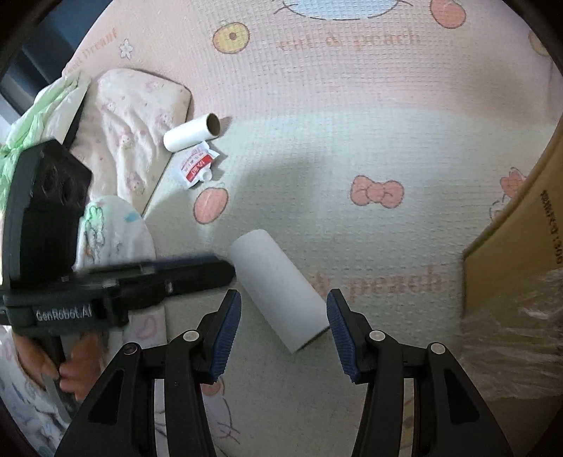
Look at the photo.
distance from camera to the pillow located at [134, 120]?
1. 29 cm
2. 52 cm
3. 16 cm
Answer: 1
How far off is the point at [244, 214] from whoever took this picture?
1. 12 cm
2. 50 cm
3. 25 cm
4. 103 cm
Answer: 3
camera to the white cardboard tube located at [278, 288] distance pls
1. 17 cm
2. 9 cm
3. 33 cm
4. 65 cm
Answer: 1
From where the camera is, is the point at [234, 404] the more distant one compared to the point at [175, 315]?
1. Yes
2. No
Answer: 2
